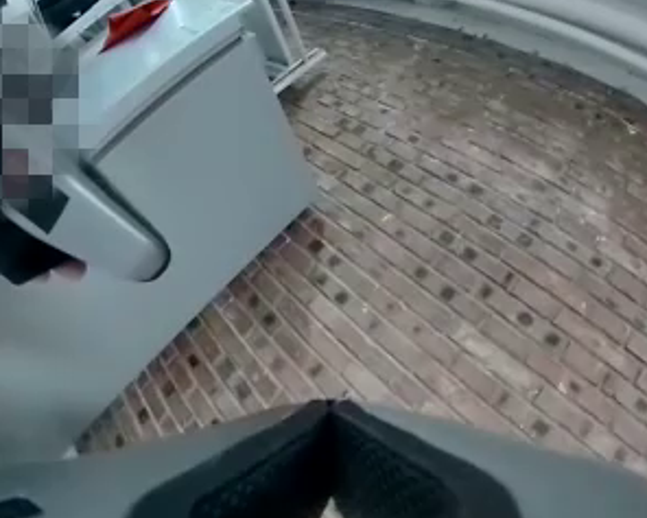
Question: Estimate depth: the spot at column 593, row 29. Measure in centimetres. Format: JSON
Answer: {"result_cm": 77.2}

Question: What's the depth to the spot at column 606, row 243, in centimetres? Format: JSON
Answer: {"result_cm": 70.3}

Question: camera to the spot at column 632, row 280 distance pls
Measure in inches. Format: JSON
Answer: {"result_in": 25.4}

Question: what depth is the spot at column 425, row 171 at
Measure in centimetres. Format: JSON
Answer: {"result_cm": 95.0}

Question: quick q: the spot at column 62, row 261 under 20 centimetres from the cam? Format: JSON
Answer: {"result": true}

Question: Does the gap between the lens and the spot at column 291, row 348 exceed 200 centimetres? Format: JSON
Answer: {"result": false}

